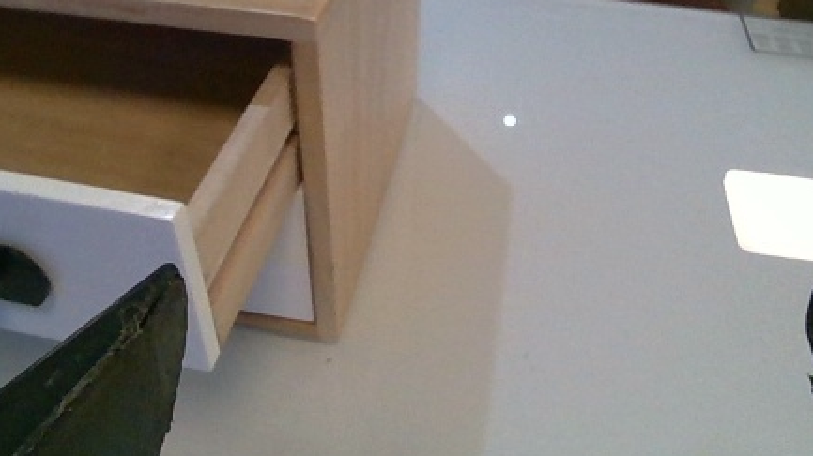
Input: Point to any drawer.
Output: (38, 214)
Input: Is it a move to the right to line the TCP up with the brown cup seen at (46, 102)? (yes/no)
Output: Not in view.
